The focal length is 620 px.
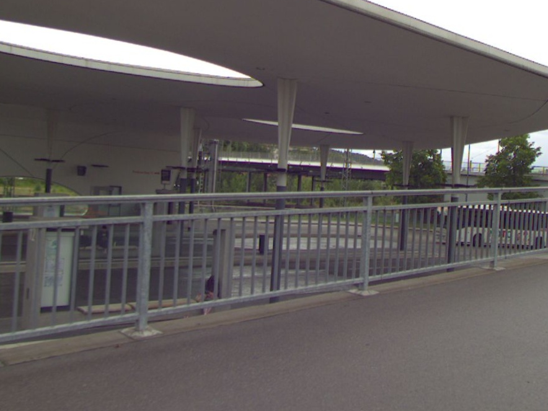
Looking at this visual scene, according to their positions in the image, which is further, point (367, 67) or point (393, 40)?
point (367, 67)

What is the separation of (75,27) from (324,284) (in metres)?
14.0

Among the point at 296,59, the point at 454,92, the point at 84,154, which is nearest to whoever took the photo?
the point at 296,59

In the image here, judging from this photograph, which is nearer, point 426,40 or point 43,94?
point 426,40

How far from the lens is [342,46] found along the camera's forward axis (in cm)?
1528

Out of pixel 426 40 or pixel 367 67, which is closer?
pixel 426 40

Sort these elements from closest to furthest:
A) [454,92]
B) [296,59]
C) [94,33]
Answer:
[94,33] < [296,59] < [454,92]

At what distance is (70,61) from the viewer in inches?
885

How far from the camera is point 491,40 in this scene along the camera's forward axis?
1643cm

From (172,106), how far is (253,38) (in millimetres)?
15163

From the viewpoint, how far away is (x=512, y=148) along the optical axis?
206 ft

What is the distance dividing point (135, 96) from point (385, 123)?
12.1 m

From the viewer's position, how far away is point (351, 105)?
2418cm

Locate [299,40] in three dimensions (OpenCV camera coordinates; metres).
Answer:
(0.63, -3.86, 14.72)

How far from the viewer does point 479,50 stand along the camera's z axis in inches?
645

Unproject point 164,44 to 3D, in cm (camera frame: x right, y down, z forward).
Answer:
(-271, -385, 1514)

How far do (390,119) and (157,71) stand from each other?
35.9 ft

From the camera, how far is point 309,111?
27.1 metres

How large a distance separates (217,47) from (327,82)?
5108mm

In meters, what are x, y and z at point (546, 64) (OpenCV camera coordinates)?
(8.31, -4.15, 18.45)

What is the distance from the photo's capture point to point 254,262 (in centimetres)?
2861

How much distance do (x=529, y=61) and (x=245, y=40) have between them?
890 cm

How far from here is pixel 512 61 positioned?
57.9 feet
